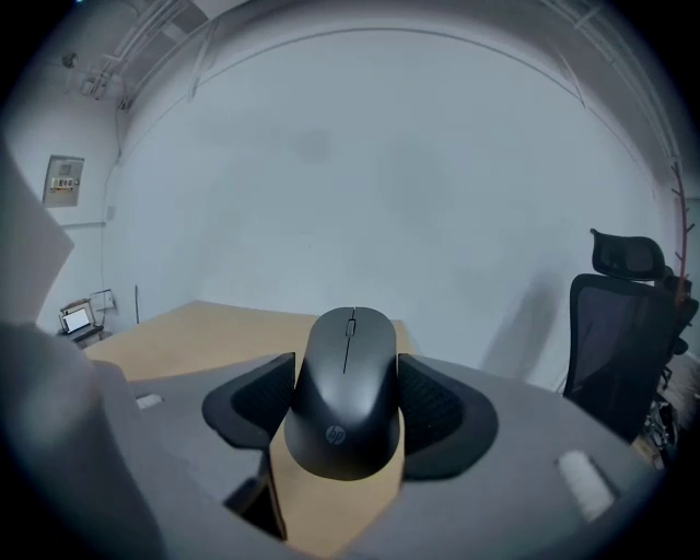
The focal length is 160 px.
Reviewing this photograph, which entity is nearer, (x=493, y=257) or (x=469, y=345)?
(x=493, y=257)

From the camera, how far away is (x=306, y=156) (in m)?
0.482

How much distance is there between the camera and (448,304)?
1.670 feet

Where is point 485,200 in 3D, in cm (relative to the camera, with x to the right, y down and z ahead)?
(44.7, -25.2, 42.3)

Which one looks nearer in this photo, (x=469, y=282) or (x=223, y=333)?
(x=223, y=333)

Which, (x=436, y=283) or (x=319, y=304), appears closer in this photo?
(x=436, y=283)

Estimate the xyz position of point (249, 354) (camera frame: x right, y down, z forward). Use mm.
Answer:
(-239, 188, 344)

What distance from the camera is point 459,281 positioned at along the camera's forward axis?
0.489 metres

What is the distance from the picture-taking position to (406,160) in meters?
0.441

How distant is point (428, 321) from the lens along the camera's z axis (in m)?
0.531

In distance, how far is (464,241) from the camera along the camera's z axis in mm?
463

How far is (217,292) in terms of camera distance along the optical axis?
648mm

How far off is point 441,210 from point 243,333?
0.716m

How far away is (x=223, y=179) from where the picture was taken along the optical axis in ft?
1.763

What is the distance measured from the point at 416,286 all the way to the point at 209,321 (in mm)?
736

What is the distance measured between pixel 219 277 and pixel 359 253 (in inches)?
24.58

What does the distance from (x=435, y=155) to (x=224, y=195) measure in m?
0.803

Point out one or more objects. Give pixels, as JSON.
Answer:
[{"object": "black computer mouse", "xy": [347, 393]}, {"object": "chair", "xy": [630, 329]}]
